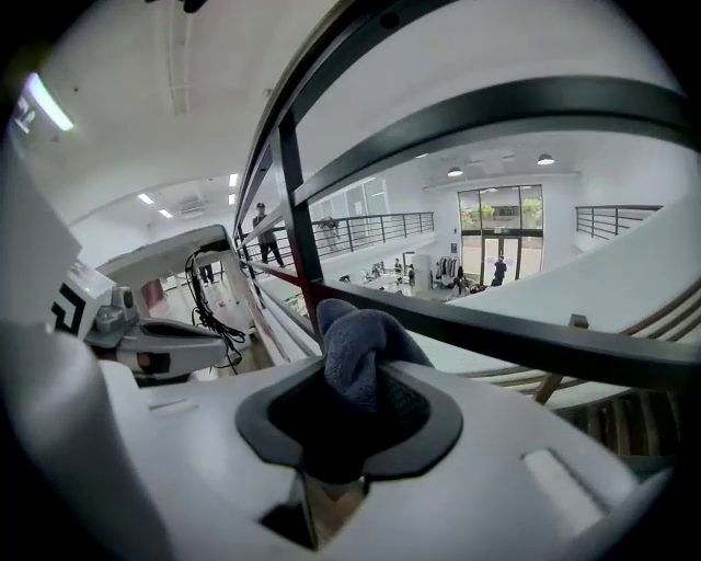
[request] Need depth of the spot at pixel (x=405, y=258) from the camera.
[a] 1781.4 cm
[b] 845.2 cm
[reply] b
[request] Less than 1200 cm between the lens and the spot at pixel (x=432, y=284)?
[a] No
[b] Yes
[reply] b
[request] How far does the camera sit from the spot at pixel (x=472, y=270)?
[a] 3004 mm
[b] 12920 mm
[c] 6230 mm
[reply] c
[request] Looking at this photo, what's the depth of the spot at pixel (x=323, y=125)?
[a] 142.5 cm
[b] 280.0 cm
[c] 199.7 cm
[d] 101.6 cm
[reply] b
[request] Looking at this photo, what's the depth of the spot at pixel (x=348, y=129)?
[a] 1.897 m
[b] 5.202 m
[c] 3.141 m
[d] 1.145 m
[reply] c
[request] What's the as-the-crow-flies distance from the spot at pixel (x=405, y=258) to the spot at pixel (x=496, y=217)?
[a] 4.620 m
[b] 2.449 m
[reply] a
